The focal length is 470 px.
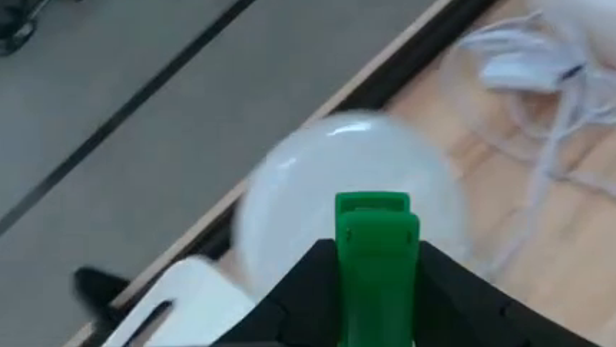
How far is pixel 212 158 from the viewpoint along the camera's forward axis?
64.33 inches

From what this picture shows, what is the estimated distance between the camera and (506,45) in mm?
343

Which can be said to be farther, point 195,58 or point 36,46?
point 36,46

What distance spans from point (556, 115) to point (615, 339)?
0.511ft

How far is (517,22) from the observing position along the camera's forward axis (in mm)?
357

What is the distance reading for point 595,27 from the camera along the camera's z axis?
1.031 ft

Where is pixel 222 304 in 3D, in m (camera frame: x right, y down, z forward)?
(-0.066, 0.103, 0.368)

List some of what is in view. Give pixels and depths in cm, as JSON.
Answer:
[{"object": "small green clip", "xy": [376, 274], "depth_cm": 9.0}, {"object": "white lamp", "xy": [292, 197], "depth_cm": 18.4}]

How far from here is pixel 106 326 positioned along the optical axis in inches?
14.95

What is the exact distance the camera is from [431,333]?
3.23 inches

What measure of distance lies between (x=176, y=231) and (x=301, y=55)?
29.39 inches

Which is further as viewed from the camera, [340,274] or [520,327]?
[340,274]

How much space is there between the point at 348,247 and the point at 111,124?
202.8 centimetres

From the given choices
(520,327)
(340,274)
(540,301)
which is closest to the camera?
(520,327)

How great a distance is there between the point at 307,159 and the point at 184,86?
1.76 m

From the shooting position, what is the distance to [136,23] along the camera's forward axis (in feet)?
7.10

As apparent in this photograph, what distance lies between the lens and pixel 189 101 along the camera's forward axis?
180.5 centimetres

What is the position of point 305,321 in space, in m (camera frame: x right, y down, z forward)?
(0.000, 0.021, 0.067)
